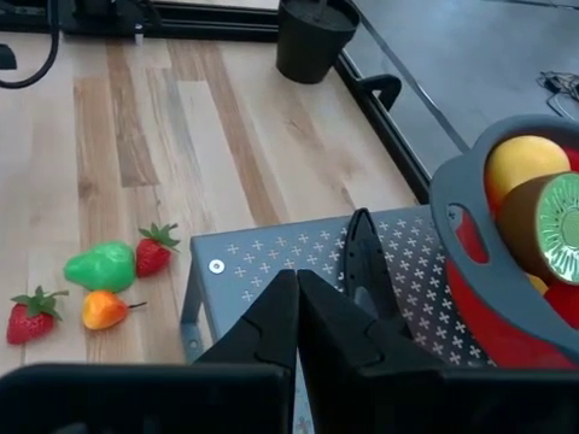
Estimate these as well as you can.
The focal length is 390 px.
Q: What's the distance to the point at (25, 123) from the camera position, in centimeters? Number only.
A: 42.0
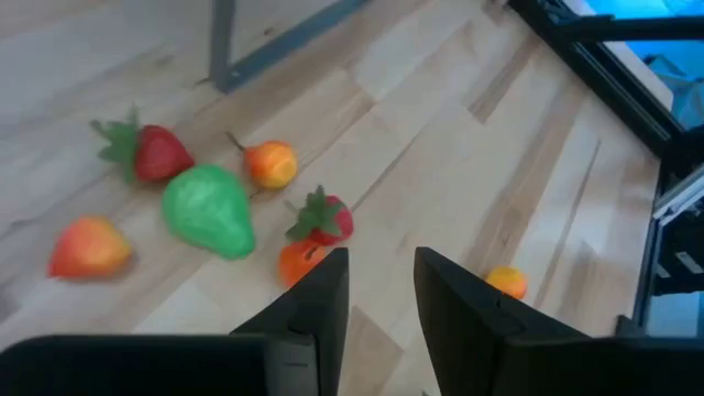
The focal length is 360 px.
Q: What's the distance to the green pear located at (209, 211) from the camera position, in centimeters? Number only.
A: 19.8
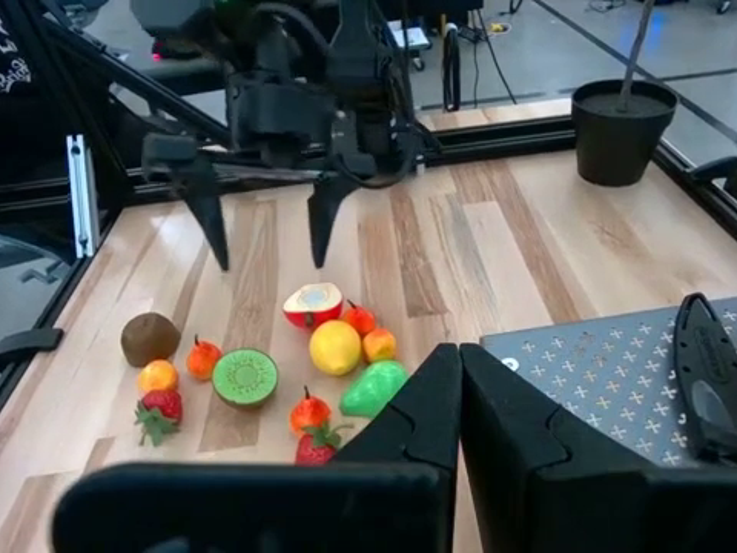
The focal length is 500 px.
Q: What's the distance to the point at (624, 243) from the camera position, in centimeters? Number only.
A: 52.1
